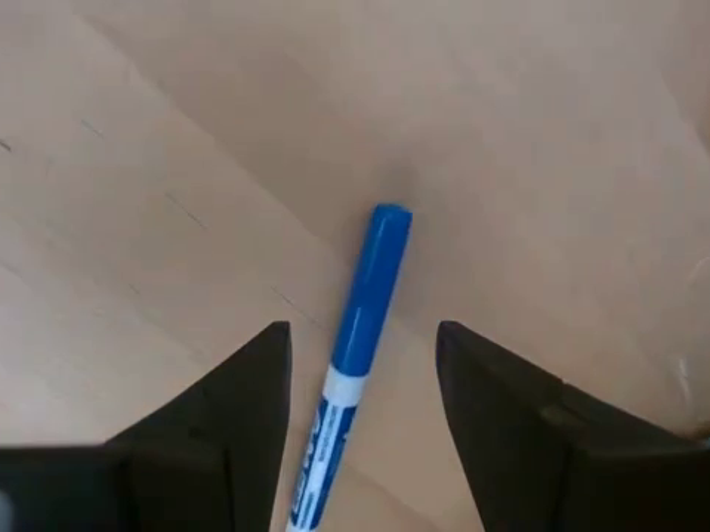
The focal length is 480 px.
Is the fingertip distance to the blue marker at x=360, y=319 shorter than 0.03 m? Yes
